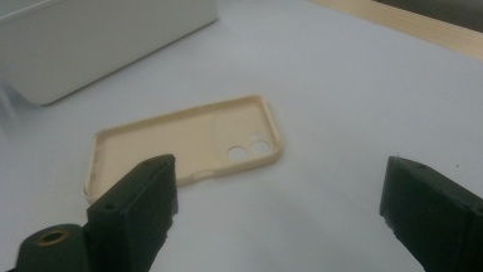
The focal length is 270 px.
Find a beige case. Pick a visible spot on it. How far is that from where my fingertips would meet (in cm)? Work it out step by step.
Where the fingertips would meet: pixel (275, 166), depth ≈ 11.2 cm
Beige case: pixel (219, 136), depth ≈ 25.3 cm
Ahead = object depth − fingertip depth = 25.3 − 11.2 = 14.1 cm
Right of the fingertips ≈ -4.0 cm
Down from the fingertips ≈ -2.0 cm
Total distance = √(ahead² + right² + down²) = √(14.1² + (-4.0)² + (-2.0)²) = 14.8 cm
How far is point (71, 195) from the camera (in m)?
0.229
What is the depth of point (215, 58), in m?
0.332
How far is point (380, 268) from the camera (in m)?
0.172
